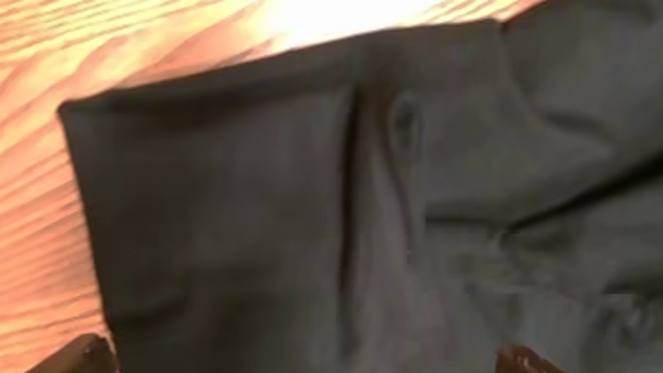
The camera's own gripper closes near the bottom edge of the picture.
Operator: Would a 30 centimetres advance of the TCP along its approach vector fall short of the black fabric at (562, 179)? (yes/no)
Robot: no
Operator: how much do we shift the wrist sideways to center the fingers on the black fabric at (562, 179)
Robot: 13 centimetres to the right
